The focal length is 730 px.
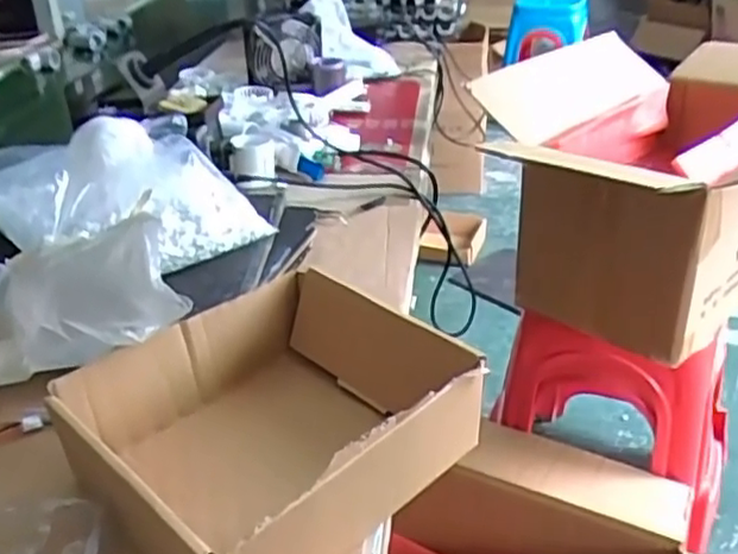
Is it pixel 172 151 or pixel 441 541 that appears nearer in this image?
pixel 172 151

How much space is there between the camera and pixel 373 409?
1.674 feet

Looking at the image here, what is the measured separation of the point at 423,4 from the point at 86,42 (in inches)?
27.91

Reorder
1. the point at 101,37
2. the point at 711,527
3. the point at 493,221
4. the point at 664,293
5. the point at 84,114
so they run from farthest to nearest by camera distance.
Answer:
the point at 493,221 → the point at 101,37 → the point at 711,527 → the point at 664,293 → the point at 84,114

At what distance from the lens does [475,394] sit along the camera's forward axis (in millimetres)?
445

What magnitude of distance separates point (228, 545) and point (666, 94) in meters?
0.997

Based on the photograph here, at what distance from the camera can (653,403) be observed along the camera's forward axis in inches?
42.97

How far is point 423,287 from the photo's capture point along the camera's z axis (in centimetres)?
207.5

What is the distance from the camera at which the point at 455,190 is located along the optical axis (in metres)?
2.583

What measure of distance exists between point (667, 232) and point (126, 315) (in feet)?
2.106

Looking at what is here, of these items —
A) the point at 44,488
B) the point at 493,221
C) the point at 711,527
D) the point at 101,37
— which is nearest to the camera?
the point at 44,488

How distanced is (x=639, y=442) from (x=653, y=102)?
711mm

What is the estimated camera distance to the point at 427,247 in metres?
2.058

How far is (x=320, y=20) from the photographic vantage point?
116.3cm

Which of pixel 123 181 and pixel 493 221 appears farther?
pixel 493 221

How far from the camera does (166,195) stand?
630 millimetres

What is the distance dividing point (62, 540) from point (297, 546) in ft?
0.438

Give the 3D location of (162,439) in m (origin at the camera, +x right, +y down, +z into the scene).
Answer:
(-0.141, 0.111, 0.494)

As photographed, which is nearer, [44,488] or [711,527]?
[44,488]

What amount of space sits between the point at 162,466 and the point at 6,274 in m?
0.194

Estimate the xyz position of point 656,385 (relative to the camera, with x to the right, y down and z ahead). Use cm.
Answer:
(40.4, 15.3, 105.4)

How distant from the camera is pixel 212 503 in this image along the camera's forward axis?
446mm

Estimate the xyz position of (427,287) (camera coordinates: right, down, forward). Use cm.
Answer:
(16.6, 2.9, 211.1)
